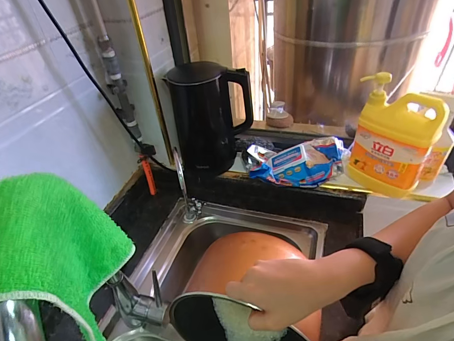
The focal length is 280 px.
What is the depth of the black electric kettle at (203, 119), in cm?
74.6
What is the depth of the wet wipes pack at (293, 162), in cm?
72.8
